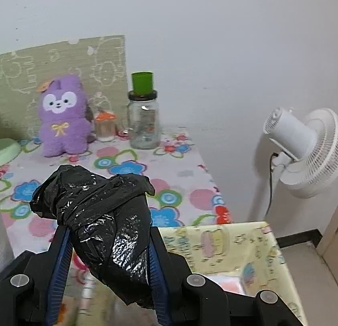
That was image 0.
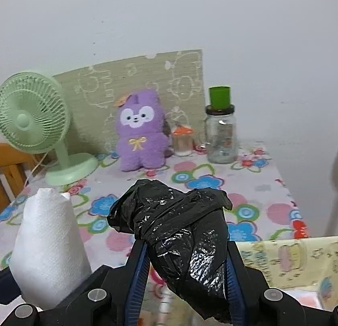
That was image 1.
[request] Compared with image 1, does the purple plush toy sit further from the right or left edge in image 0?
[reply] right
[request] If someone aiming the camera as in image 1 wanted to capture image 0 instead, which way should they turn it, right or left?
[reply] right
